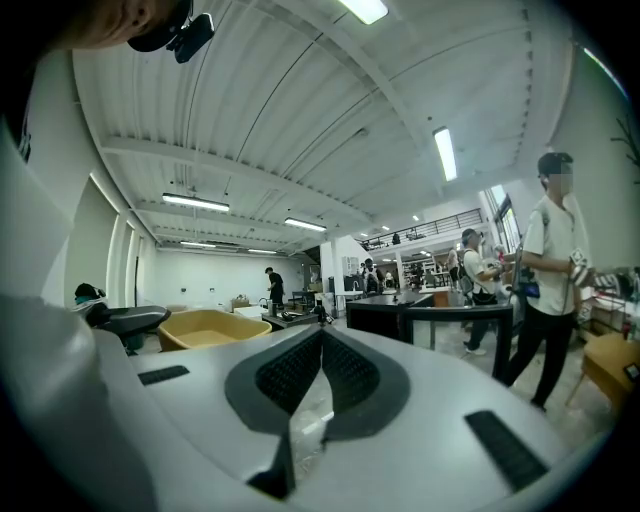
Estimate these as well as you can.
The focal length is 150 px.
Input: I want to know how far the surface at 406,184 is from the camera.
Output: Looks like 2.43 metres.
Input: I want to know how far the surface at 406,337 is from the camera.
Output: Looks like 0.47 metres.
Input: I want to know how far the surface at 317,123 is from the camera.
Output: Looks like 1.32 metres.
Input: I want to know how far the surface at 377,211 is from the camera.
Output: Looks like 3.57 metres.
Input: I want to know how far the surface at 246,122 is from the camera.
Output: Looks like 1.18 metres.
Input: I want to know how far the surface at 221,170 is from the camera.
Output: Looks like 1.59 metres.
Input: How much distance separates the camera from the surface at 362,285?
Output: Roughly 4.03 metres.
